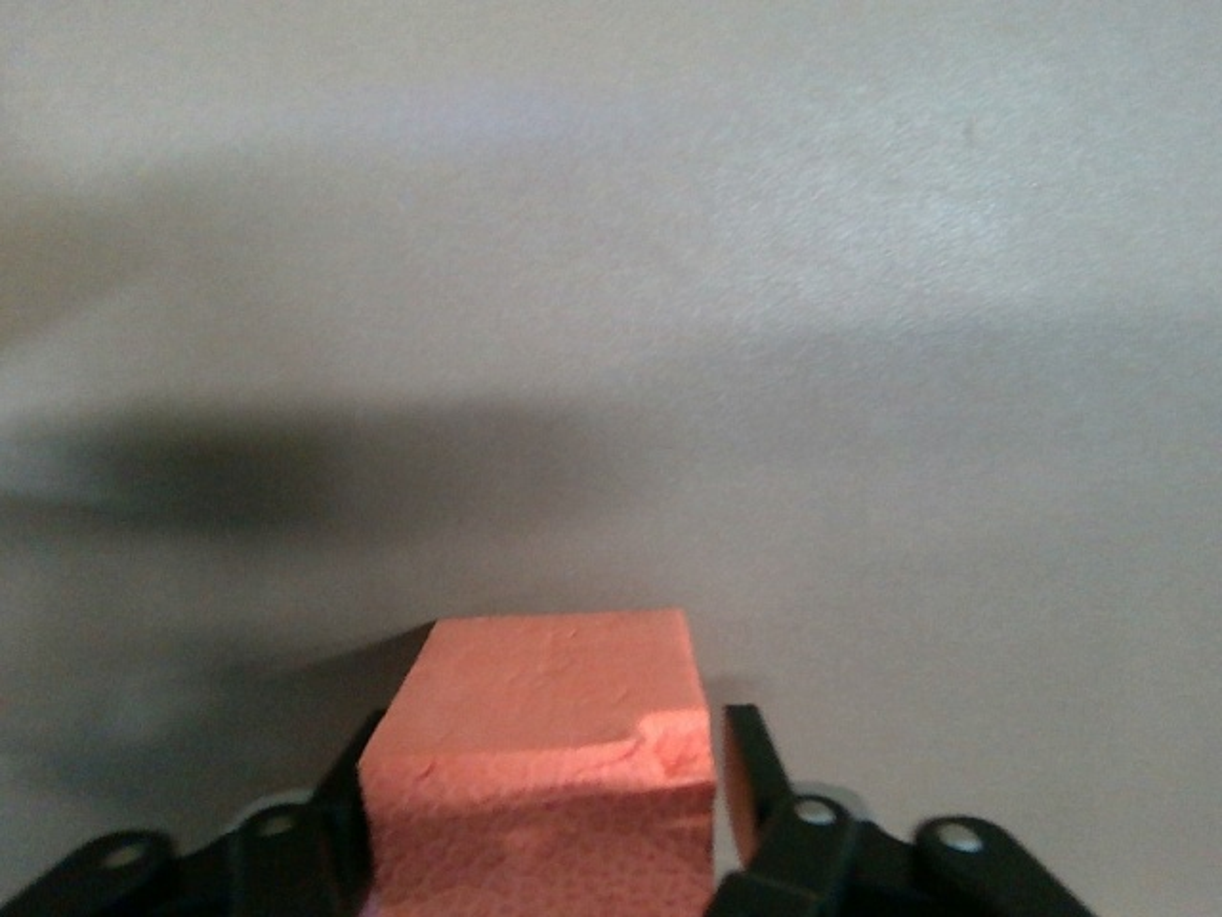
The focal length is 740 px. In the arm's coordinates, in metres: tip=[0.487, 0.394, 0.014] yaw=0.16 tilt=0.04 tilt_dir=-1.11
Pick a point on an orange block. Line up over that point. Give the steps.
Orange block: pixel (545, 765)
Spot straight below the gripper: (566, 730)
Offset right in the image ≈ -0.001 m
Offset up in the image ≈ 0.018 m, ignoring height (the point only appears below the landing spot because of the viewpoint)
Image right, in the arm's axes = (cos(yaw), sin(yaw)) = (cos(0.16), sin(0.16)) = (0.987, 0.159)
Image up, in the arm's axes = (-sin(yaw), cos(yaw)) = (-0.159, 0.987)
Move = offset right × image right + offset up × image up = -0.001 × (0.987, 0.159) + 0.018 × (-0.159, 0.987) = (-0.004, 0.018) m
Goal = tip + move = (0.487, 0.394) + (-0.004, 0.018) = (0.483, 0.412) m
Distance to move = √((-0.004)² + 0.018²) = 0.018 m
Lined up before the move (within 0.02 m)? 0.018 < 0.02, so yes
